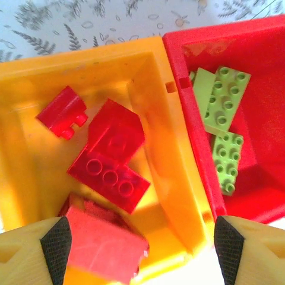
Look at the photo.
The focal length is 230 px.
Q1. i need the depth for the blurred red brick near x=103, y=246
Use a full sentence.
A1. The estimated depth of the blurred red brick near x=103, y=246 from the camera is 14cm.

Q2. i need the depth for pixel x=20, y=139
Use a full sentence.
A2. The estimated depth of pixel x=20, y=139 from the camera is 17cm.

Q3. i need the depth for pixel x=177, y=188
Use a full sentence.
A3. The estimated depth of pixel x=177, y=188 from the camera is 17cm.

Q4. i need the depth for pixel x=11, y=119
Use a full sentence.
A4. The estimated depth of pixel x=11, y=119 from the camera is 16cm.

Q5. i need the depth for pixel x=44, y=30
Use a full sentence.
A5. The estimated depth of pixel x=44, y=30 from the camera is 20cm.

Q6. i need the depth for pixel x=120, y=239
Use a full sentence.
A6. The estimated depth of pixel x=120, y=239 from the camera is 15cm.

